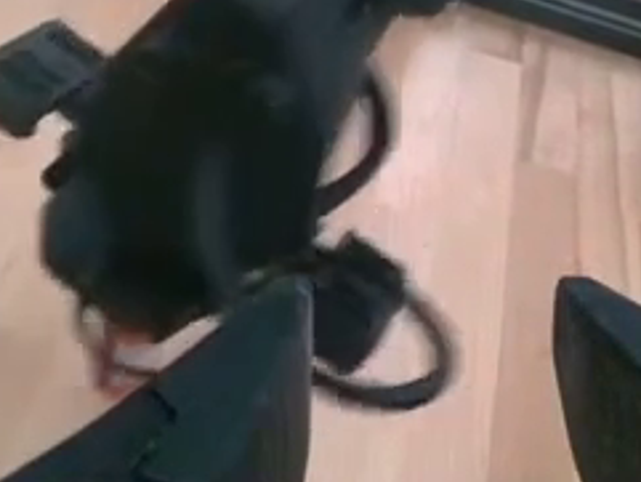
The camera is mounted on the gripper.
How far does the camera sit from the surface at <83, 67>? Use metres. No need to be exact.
0.34
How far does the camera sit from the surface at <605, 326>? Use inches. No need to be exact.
3
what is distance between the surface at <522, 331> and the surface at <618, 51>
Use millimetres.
317
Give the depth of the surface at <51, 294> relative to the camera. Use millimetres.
473
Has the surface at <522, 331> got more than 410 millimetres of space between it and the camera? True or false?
True.
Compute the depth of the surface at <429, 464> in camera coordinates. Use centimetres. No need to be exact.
46
